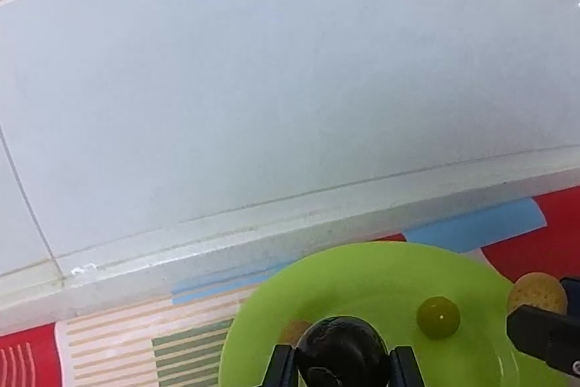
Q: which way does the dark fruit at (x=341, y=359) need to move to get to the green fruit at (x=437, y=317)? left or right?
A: right
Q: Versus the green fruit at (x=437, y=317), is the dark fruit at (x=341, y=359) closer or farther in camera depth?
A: closer
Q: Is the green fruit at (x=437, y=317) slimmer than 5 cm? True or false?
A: True
